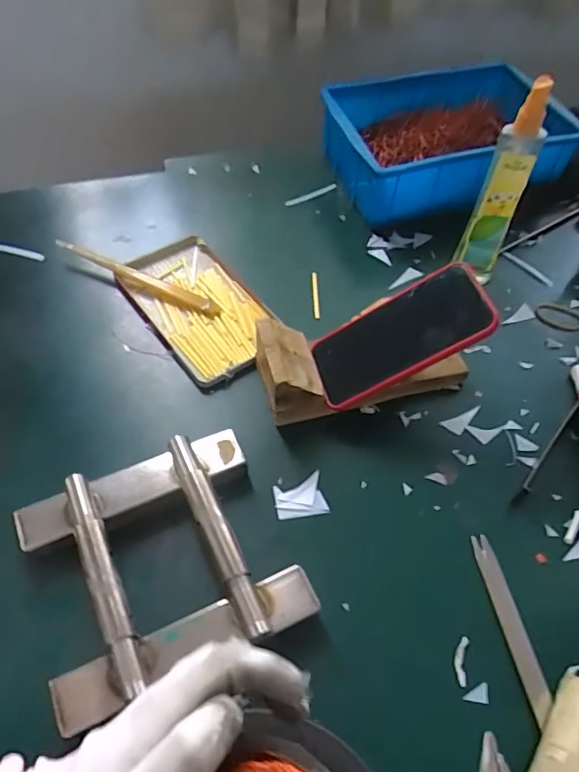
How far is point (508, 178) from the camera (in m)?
0.536
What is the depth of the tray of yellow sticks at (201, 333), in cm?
60.5
